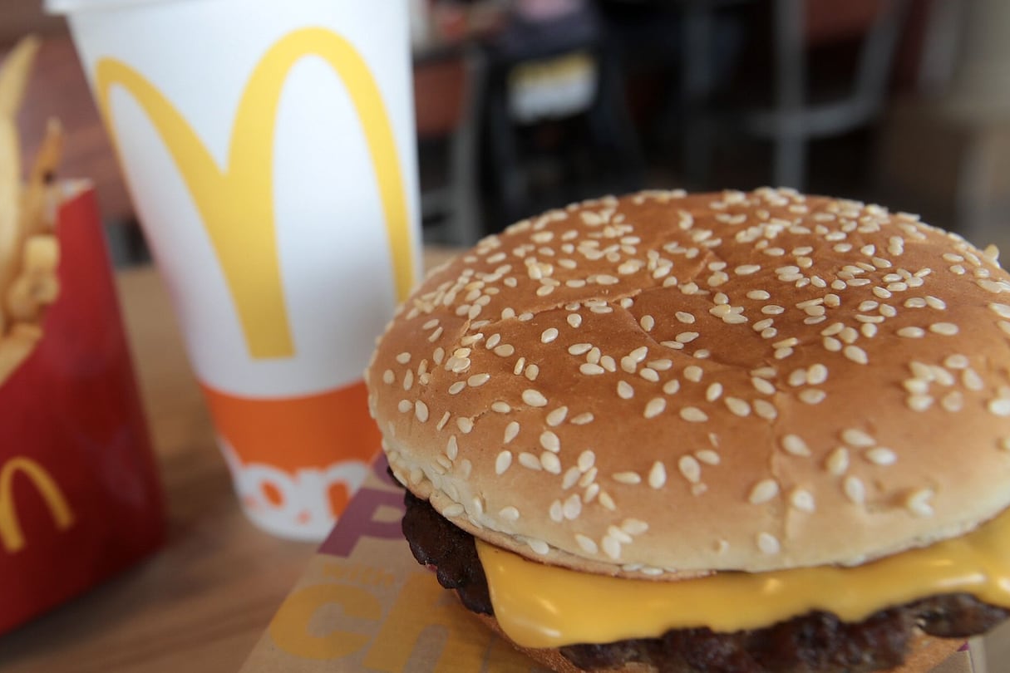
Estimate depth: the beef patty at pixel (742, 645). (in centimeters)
15.9 cm
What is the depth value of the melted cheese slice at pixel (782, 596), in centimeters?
15.6 cm
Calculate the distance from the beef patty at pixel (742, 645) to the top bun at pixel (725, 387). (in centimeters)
3.7 cm
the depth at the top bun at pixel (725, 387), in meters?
0.161 m
